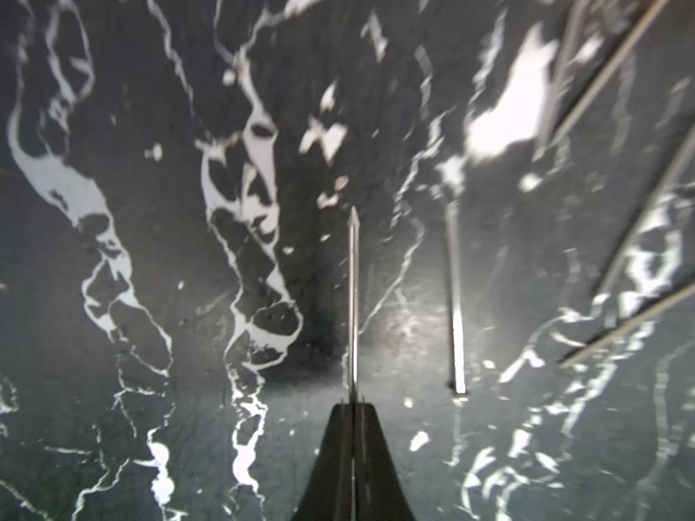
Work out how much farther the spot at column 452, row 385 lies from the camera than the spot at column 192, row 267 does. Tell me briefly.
Something like 2.1 centimetres.

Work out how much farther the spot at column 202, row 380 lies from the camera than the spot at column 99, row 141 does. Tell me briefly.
Something like 2.3 centimetres.

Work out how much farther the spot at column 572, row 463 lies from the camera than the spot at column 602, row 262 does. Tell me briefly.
Something like 2.6 centimetres.

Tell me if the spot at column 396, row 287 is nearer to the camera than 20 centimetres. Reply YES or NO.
YES.

